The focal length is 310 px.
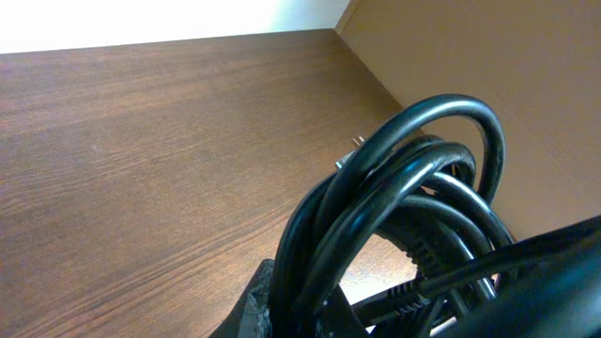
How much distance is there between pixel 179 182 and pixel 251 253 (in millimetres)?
150

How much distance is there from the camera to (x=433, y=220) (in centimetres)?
10.5

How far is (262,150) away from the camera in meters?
0.55

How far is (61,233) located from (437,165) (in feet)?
1.41

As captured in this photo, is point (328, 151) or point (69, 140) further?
point (328, 151)

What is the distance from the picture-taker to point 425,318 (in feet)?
0.38

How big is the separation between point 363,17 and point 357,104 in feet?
0.93

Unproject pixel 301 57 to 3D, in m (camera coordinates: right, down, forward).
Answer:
(0.002, -0.278, 0.758)

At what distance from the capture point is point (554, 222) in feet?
2.23

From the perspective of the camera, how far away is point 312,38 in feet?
2.72

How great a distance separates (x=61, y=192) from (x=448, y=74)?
2.614ft

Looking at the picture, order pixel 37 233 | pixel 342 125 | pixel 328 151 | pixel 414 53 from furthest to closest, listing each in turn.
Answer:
pixel 414 53
pixel 342 125
pixel 328 151
pixel 37 233

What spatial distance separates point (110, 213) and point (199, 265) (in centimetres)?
13.3

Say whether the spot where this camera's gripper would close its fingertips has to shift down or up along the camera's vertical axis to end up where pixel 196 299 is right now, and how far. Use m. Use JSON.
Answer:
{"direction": "down", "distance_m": 0.130}

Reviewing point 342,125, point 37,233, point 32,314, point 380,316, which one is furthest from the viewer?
point 342,125

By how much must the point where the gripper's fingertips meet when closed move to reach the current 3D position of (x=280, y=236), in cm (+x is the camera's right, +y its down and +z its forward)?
(-3.1, 7.0, 38.1)

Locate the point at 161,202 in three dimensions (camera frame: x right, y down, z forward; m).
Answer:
(-0.195, 0.046, 0.427)

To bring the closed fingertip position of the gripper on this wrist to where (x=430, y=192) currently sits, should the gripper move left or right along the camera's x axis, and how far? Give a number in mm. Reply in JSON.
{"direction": "right", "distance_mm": 44}

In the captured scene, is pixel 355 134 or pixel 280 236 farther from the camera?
pixel 355 134

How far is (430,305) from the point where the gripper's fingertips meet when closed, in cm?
5.8

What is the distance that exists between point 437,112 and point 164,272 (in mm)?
391

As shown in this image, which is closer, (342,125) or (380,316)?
(380,316)

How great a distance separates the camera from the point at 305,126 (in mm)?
634

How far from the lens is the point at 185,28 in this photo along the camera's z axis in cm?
59.7

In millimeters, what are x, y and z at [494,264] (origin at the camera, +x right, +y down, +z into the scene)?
(59, 29, 91)

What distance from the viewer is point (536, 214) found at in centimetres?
69.9

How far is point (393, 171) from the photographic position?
0.274 ft
